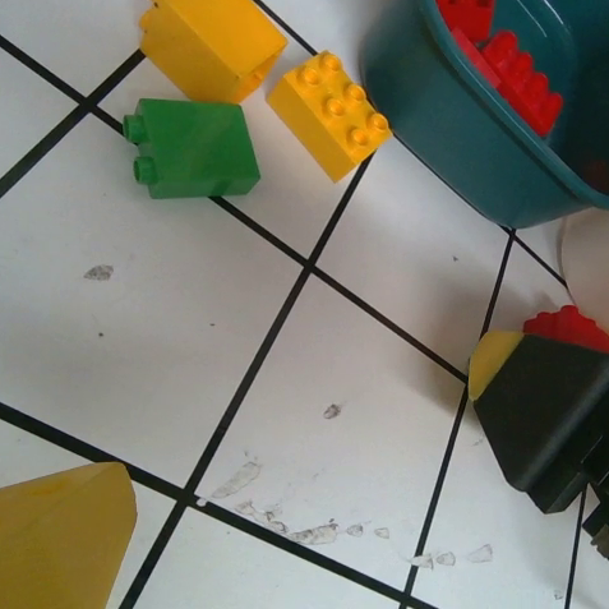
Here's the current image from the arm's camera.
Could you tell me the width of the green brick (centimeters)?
4.1
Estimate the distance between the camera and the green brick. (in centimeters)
18.1
